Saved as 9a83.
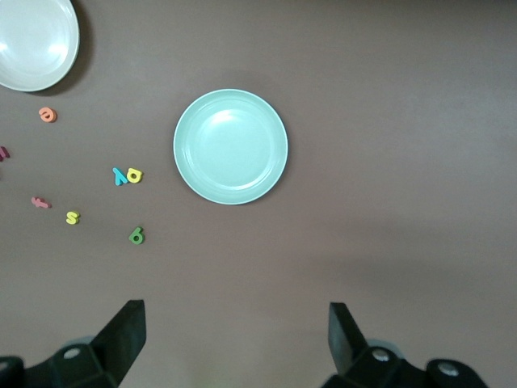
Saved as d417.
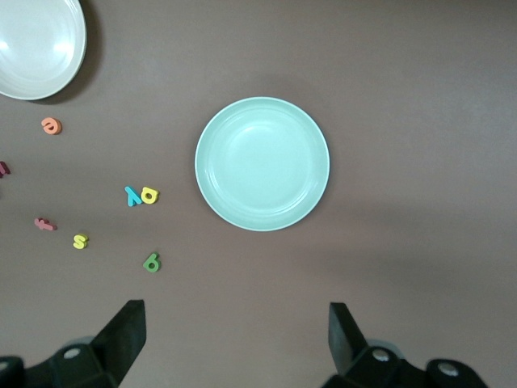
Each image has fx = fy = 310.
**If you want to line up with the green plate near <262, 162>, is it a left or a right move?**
right

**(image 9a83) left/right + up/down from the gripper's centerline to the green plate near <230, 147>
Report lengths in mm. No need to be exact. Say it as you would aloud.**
left thirty-nine millimetres and up ninety-eight millimetres

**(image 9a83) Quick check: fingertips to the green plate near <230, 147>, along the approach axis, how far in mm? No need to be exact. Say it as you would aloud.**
four hundred eleven millimetres

